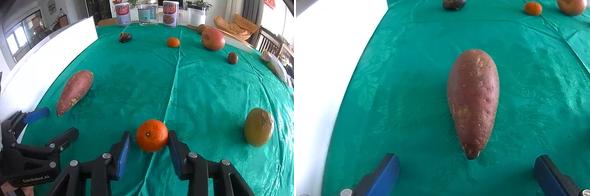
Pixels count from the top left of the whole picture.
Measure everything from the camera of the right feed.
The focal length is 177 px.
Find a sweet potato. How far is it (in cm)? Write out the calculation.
Location: (473, 101)
Edge pixels: (448, 104), (497, 104)
Size in the image = 497 − 448 = 49 px
Real size ≈ 3.2 cm
Distance from the camera = focal length × real size / size in the image = 177 × 3.2 / 49 = 11.6 cm
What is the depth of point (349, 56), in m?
0.169
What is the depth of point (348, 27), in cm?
16.2
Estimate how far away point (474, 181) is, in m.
0.108
